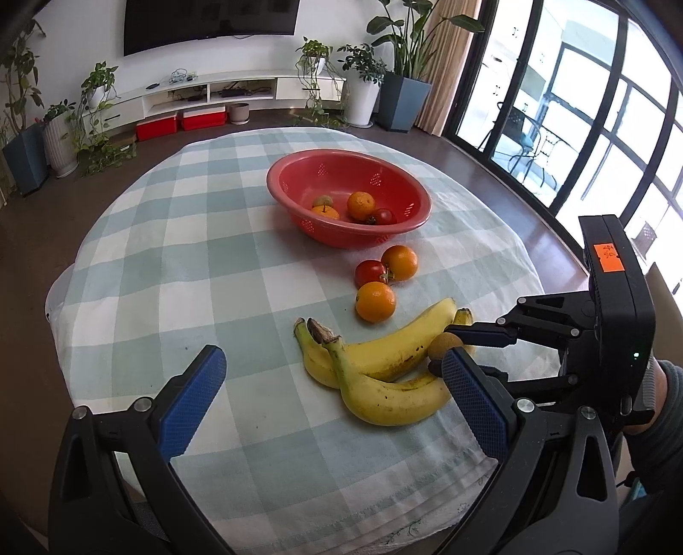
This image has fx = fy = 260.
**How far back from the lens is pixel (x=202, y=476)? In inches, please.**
~5.1 in.

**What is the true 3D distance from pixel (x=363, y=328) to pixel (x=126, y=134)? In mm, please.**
~2333 mm.

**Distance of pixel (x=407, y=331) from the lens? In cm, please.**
~20.5 cm.

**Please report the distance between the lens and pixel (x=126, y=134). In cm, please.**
~138.8 cm.

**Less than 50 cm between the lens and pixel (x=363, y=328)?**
Yep.

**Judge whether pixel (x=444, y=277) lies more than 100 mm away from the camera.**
Yep.

